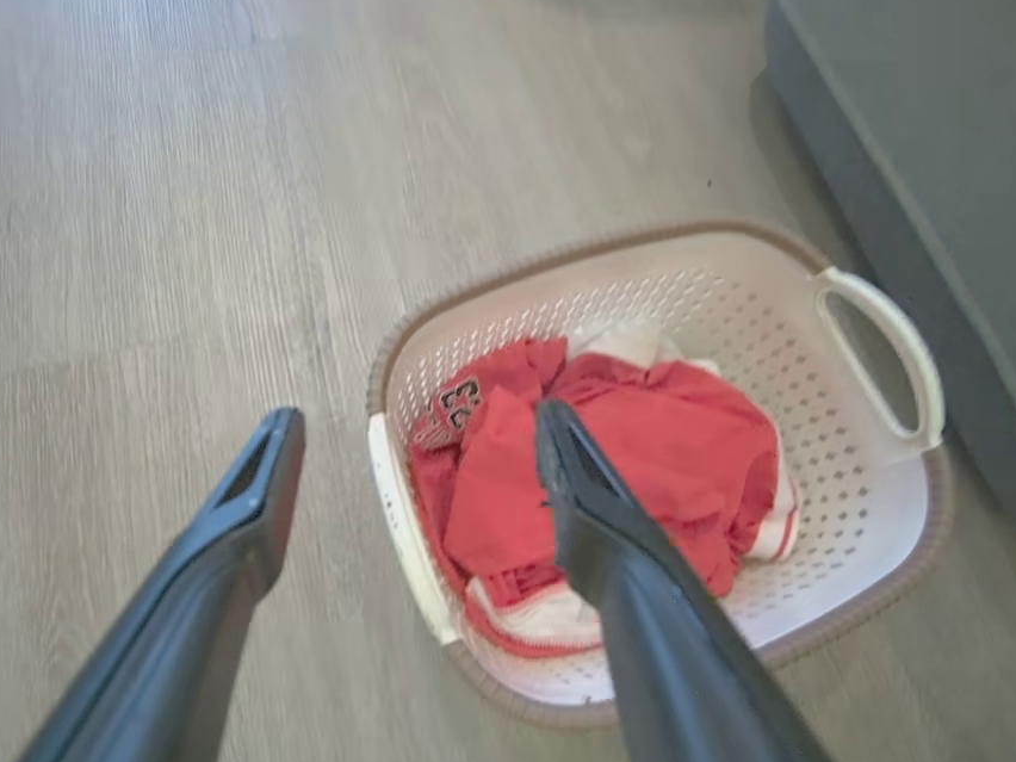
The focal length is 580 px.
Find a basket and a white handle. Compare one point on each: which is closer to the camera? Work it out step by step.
Basket: at (723, 279), depth: about 38.8 cm
White handle: at (840, 283), depth: about 33.8 cm
Comparison: 33.8 < 38.8
Closer to the camera: white handle
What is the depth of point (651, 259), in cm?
38.8
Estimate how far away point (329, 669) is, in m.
0.403
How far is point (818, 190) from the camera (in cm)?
56.8
